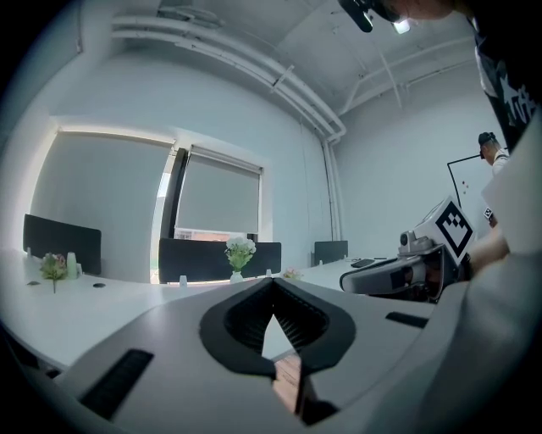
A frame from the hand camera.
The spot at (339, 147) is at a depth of 190.4 centimeters.
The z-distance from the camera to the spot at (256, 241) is 120.0 centimeters.
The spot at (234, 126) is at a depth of 94.6 centimeters.
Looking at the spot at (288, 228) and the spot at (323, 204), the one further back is the spot at (323, 204).
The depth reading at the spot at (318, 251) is 119.9 centimeters.
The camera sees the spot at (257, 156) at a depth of 107.6 centimeters.
